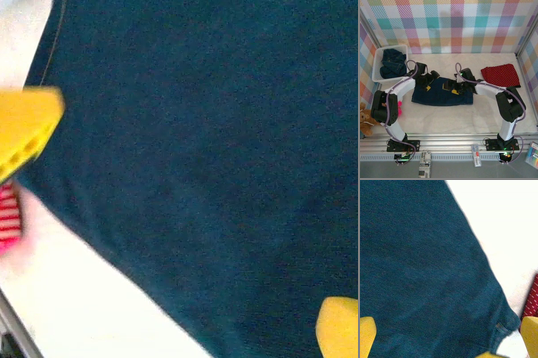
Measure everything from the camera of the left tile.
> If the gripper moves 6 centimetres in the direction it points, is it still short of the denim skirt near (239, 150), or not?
yep
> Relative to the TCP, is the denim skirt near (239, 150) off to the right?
yep
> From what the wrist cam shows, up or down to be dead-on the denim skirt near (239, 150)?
up
